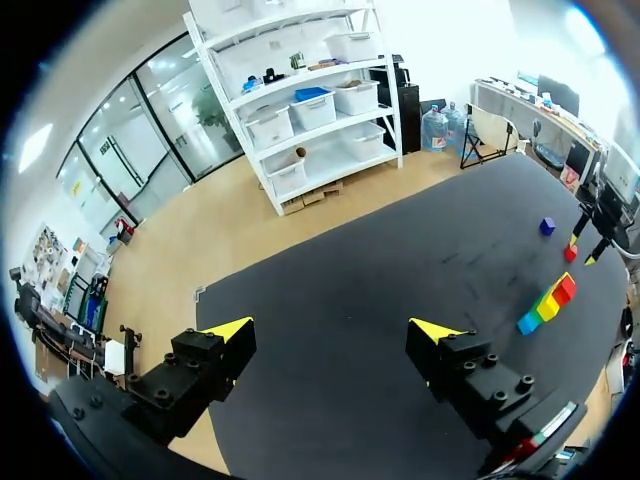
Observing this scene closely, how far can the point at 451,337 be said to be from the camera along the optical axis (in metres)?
0.072

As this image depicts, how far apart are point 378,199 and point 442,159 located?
0.841 metres

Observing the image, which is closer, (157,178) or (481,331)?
(481,331)

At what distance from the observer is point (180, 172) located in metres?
2.407

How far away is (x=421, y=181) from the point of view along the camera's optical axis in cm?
152.7

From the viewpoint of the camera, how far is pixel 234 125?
3.384 feet

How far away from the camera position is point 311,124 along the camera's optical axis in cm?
121.6

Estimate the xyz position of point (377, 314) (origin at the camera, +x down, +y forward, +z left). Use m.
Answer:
(0.114, 0.324, -0.078)

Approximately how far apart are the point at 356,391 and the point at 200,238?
196.3 cm

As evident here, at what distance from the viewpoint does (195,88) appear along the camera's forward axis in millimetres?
1671

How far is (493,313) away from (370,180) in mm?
1539

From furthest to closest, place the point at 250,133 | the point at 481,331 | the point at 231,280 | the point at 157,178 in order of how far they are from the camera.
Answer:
1. the point at 157,178
2. the point at 250,133
3. the point at 231,280
4. the point at 481,331

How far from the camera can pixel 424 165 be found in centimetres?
164.5

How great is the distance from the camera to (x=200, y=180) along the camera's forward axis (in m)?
2.568

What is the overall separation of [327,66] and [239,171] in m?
1.789

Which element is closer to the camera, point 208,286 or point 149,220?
point 208,286

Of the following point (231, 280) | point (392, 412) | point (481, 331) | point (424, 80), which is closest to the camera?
point (392, 412)

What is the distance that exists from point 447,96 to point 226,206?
2693 millimetres

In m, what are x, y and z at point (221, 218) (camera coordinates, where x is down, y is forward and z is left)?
(-0.250, 1.835, 1.045)

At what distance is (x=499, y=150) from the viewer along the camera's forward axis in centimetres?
107.4

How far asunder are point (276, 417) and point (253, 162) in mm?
1373

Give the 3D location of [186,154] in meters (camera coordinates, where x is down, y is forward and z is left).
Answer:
(-1.270, 2.268, 2.021)

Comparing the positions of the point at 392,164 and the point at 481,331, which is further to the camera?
the point at 392,164
